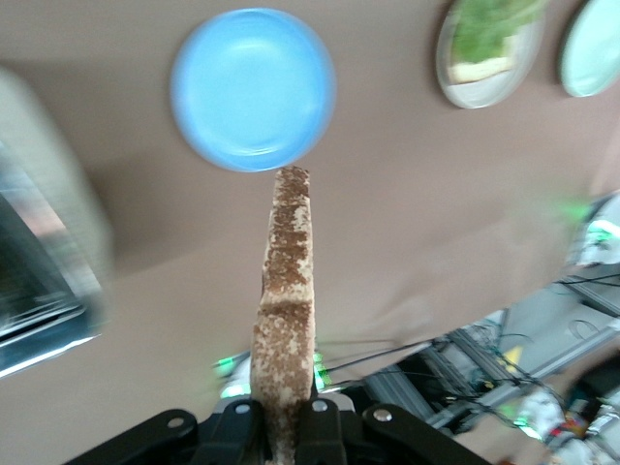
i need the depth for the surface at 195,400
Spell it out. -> Seventy-three centimetres
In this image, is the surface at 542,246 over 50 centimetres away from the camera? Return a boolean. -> True
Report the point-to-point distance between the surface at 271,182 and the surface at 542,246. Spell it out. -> Eighty-one centimetres
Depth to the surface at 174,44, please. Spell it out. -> Forty-three centimetres
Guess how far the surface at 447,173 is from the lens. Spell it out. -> Seventy-two centimetres
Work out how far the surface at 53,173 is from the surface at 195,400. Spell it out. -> Fifty-three centimetres
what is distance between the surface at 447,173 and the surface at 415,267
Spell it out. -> Twenty-one centimetres
